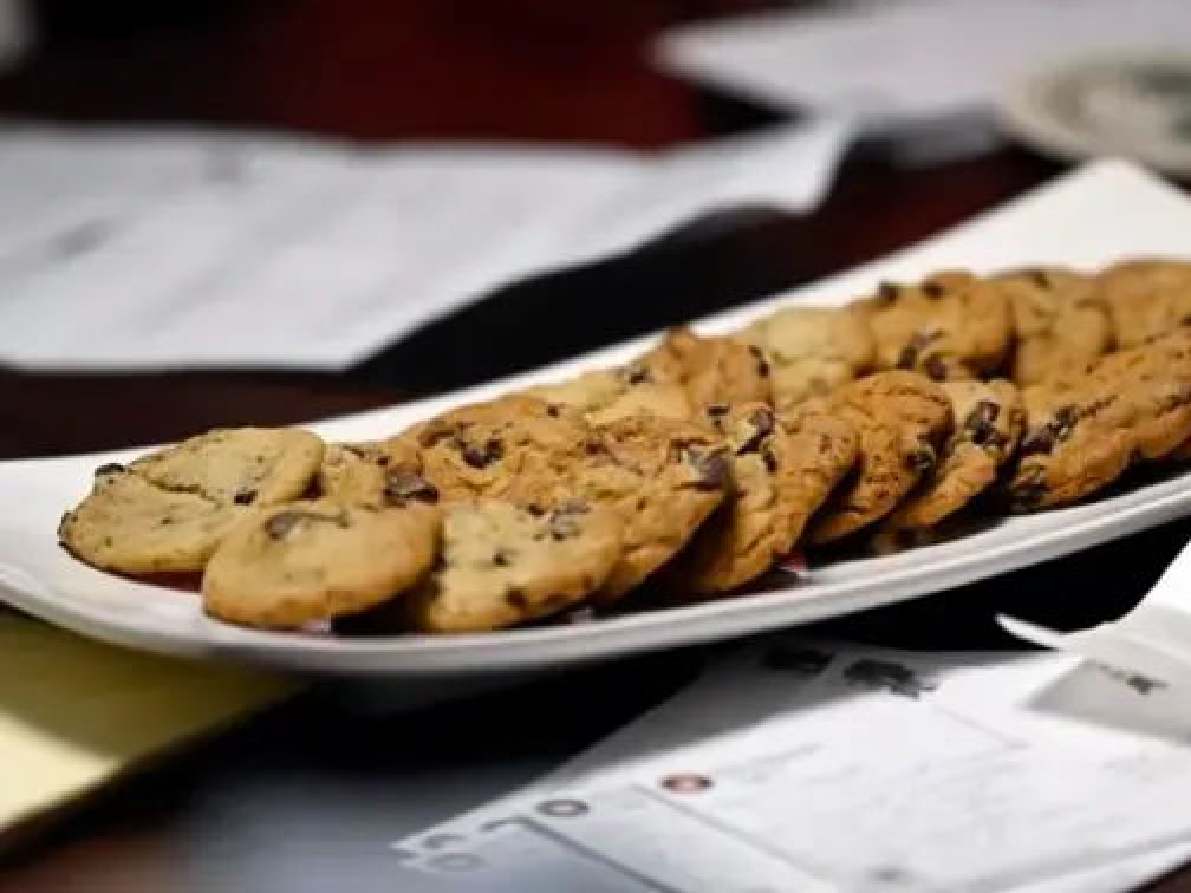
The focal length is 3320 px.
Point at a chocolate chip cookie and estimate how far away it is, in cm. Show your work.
Position in the image: (187, 499)
Opposite edges: (67, 549), (322, 442)
Apparent size = sqrt((322 - 67)**2 + (549 - 442)**2) = 277 px
True size ~ 6.7 cm
Depth = focal length * true size / apparent size = 3320 * 6.7 / 277 = 80.3 cm
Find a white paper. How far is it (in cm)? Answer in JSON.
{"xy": [965, 43], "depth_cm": 134.0}
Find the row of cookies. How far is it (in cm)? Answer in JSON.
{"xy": [752, 445], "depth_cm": 81.0}
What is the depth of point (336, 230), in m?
1.14
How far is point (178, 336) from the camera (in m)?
1.04
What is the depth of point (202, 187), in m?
1.19
